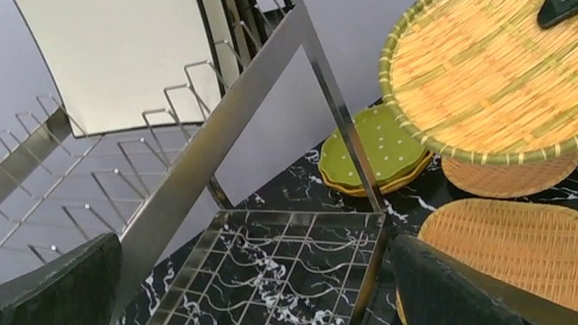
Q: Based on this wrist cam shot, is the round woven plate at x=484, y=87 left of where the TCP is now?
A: no
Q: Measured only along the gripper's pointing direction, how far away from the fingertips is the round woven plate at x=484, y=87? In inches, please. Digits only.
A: 8.2
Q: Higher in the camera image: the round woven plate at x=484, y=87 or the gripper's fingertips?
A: the round woven plate at x=484, y=87
